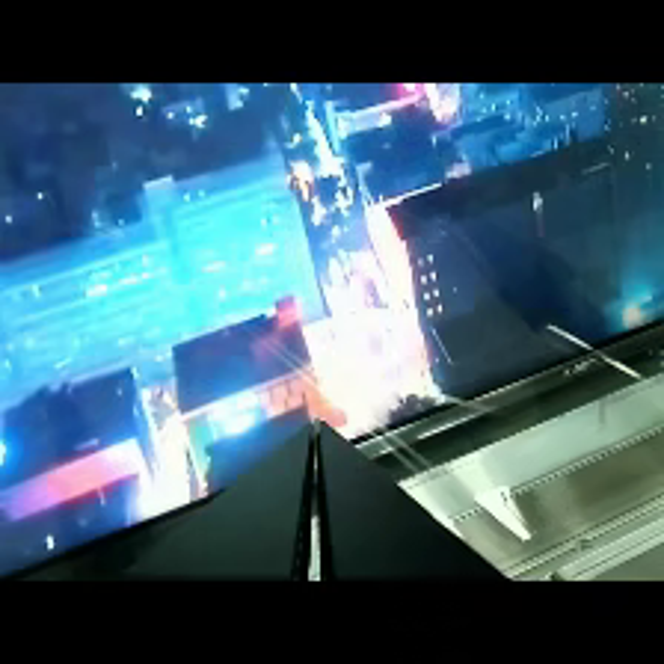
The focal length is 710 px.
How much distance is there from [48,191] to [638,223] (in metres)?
0.339

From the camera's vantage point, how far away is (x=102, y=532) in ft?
1.232

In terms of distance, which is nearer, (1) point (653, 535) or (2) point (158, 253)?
(2) point (158, 253)

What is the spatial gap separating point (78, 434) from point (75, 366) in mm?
36

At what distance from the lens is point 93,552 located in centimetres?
37.8

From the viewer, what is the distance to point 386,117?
0.364 meters

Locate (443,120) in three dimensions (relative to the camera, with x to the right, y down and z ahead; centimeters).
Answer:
(7.0, -11.8, 37.4)

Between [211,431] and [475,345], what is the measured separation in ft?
0.529

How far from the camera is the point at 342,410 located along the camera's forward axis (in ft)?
1.317

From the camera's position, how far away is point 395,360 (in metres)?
0.404

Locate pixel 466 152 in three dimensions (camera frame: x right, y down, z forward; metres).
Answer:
(0.085, -0.103, 0.384)

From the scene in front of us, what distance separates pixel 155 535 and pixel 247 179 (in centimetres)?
19.4

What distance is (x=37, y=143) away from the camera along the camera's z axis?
314 mm

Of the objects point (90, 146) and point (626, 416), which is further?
point (626, 416)

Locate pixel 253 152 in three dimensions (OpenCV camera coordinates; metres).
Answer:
(-0.027, -0.093, 0.346)

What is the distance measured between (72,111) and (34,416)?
0.477ft

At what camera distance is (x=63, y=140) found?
31.6cm

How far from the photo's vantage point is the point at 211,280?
359 mm

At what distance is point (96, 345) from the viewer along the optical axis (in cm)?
34.8

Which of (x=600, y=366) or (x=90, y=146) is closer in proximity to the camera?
(x=90, y=146)

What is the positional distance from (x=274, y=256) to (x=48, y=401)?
13.3 cm
